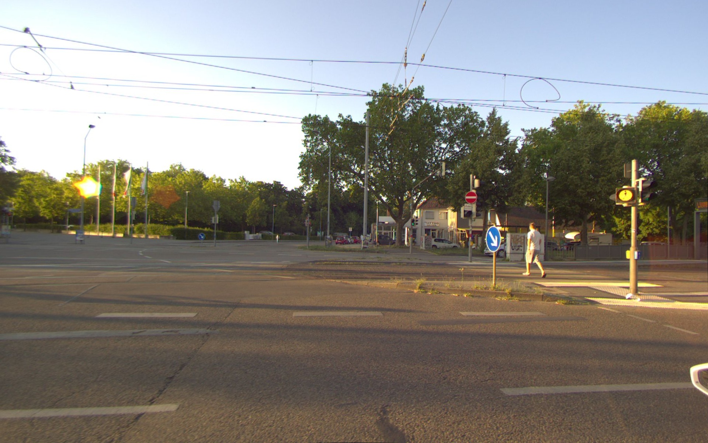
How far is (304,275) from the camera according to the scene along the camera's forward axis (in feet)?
32.6

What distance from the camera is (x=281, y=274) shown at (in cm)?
1004

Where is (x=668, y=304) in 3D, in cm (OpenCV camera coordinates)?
(676, 168, 787)

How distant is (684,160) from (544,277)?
109 ft

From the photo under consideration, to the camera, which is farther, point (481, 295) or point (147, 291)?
point (481, 295)

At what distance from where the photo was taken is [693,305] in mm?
7812

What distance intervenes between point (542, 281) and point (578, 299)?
2155 millimetres

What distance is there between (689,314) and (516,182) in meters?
24.8

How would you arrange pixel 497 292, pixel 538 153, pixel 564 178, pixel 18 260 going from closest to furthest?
pixel 497 292 < pixel 18 260 < pixel 564 178 < pixel 538 153

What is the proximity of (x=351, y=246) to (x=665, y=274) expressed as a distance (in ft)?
70.9

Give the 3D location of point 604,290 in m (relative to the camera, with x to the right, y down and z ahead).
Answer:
(6.22, 1.60, 9.13)

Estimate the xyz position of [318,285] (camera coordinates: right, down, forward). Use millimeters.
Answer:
(-897, 1385, 8556)

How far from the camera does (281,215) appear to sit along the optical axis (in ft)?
239

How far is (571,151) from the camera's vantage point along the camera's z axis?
3367cm

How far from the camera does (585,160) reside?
111 ft

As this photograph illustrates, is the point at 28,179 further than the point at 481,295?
Yes

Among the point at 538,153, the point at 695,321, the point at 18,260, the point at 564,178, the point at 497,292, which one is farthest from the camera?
the point at 538,153

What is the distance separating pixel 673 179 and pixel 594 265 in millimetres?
26054

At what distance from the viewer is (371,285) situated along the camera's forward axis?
29.3ft

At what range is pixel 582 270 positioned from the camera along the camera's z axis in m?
13.7

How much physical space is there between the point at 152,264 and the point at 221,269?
9.92 ft

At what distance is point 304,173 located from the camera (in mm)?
40487
